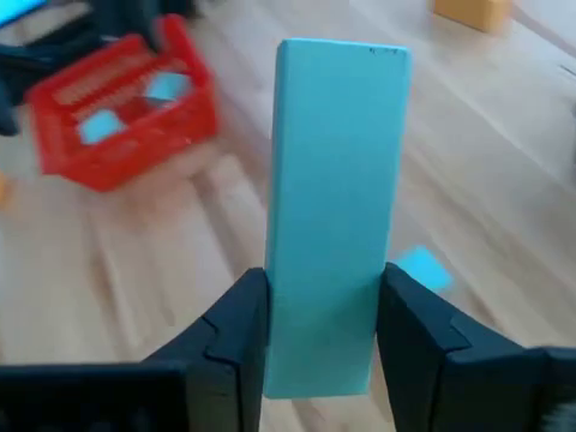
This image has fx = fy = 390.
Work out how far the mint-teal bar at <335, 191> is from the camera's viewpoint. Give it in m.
That's 0.093 m.
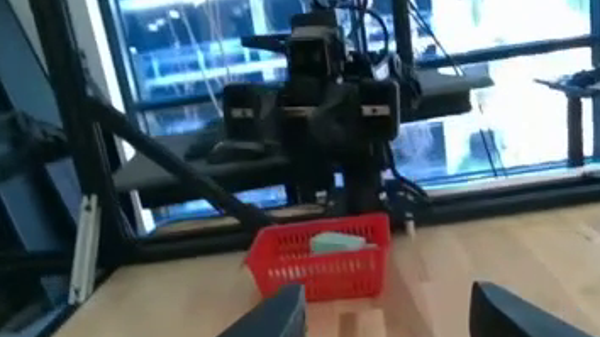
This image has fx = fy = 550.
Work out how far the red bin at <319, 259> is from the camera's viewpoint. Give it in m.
That's 0.560 m.
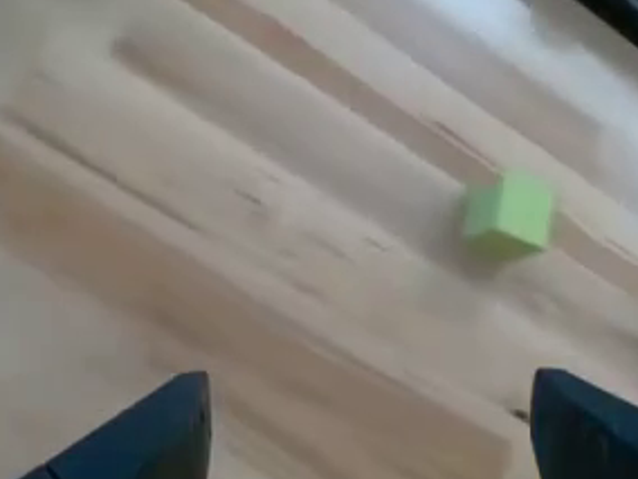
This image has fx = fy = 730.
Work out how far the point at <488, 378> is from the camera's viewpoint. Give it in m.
That's 0.344 m.
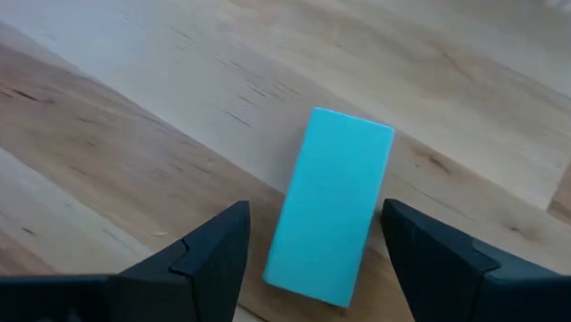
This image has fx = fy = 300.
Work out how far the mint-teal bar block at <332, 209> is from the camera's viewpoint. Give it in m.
That's 0.095 m.
